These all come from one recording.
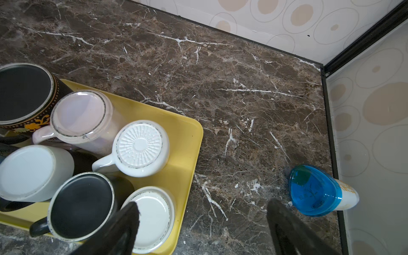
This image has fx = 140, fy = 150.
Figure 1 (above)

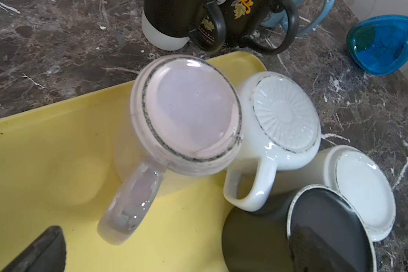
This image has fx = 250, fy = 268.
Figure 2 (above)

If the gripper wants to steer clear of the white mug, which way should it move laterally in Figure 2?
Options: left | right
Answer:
left
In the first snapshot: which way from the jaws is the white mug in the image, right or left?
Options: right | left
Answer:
left
